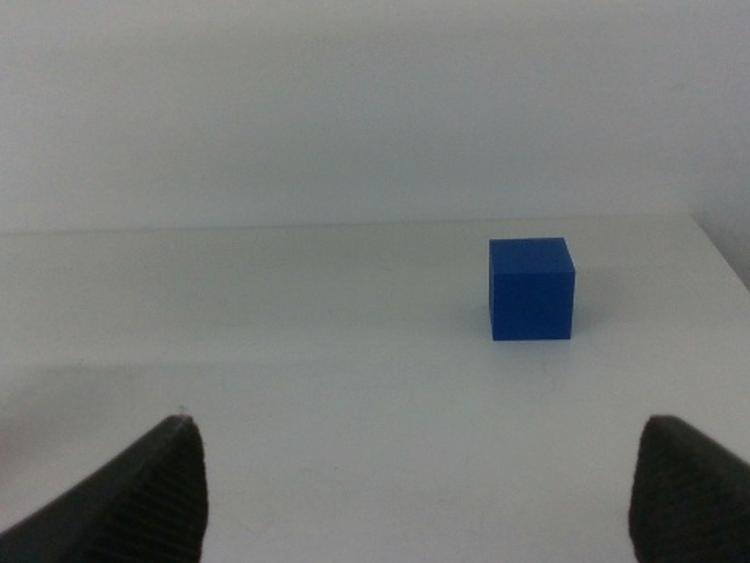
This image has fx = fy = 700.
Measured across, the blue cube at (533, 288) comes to 5.1 centimeters.
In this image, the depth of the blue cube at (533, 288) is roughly 43.4 centimeters.
